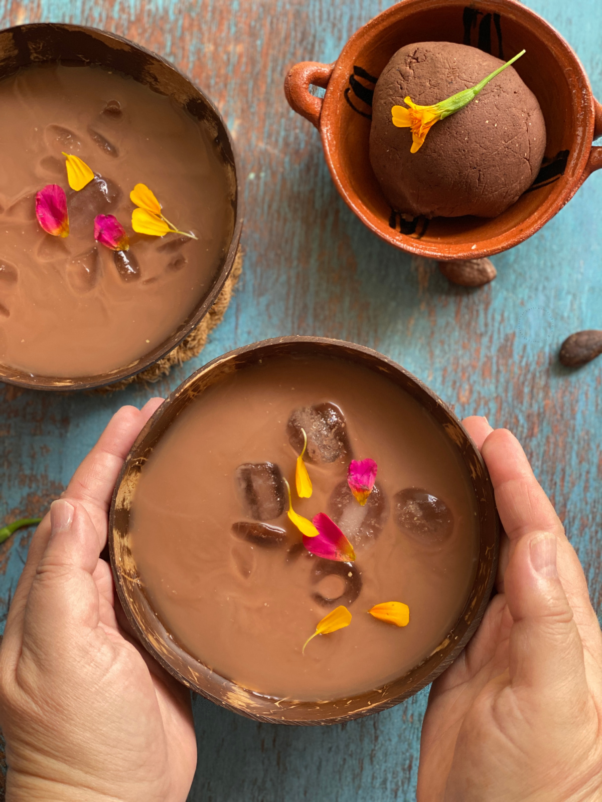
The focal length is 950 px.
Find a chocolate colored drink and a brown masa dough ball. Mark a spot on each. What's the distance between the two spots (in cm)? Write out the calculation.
Chocolate colored drink: at (267, 559), depth ≈ 32.4 cm
Brown masa dough ball: at (460, 140), depth ≈ 32.9 cm
Gap across the image ≈ 15.9 cm
Depth gap = 32.9 - 32.4 = 0.5 cm
Distance = √(gap across the image² + depth gap²) = √(15.9² + 0.5²) = 15.9 cm
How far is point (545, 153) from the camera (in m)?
0.347
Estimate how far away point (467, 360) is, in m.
0.379
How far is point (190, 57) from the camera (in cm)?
37.9
